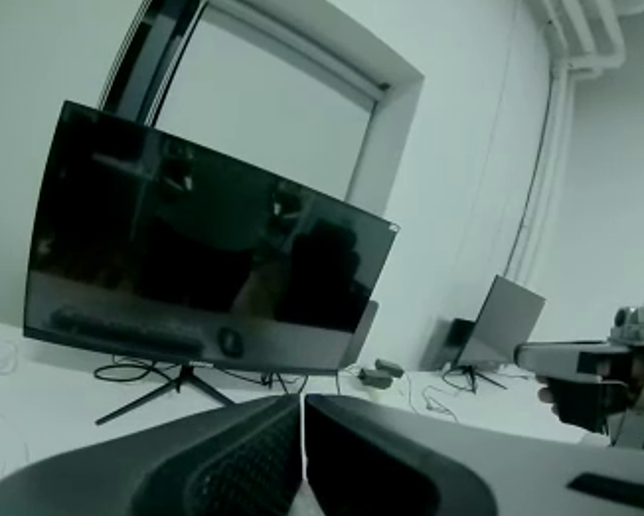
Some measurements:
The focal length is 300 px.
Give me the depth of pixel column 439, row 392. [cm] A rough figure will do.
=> 98 centimeters
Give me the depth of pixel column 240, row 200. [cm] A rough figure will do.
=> 44 centimeters
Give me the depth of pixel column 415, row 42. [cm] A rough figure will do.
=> 85 centimeters
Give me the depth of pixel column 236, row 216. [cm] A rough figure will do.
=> 44 centimeters
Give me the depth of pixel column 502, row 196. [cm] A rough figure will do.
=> 134 centimeters
